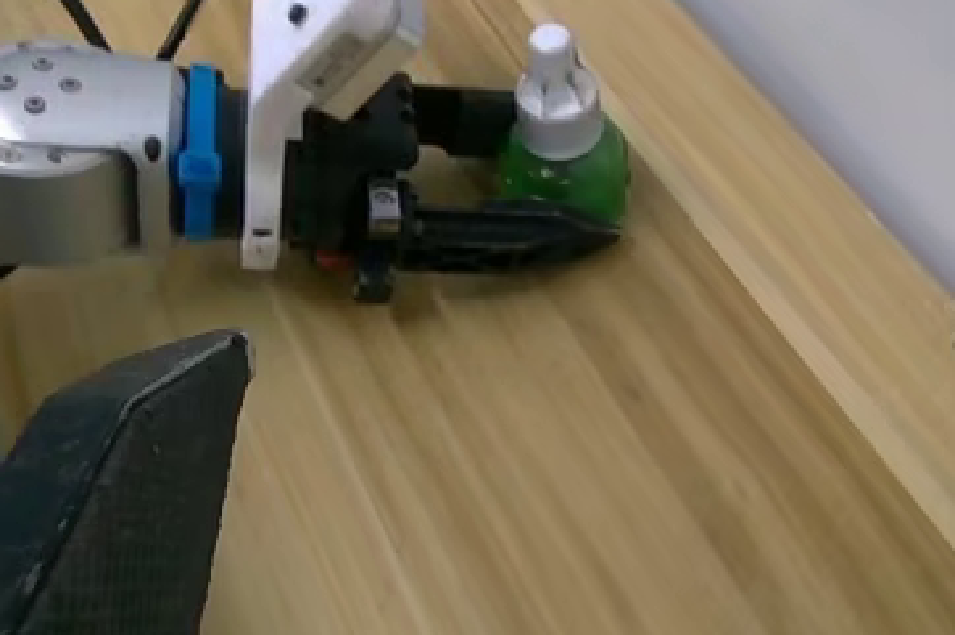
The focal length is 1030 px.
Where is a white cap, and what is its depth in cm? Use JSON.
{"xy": [560, 117], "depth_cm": 34.6}
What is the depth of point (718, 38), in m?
0.463
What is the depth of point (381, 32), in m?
0.289
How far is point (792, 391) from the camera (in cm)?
34.0
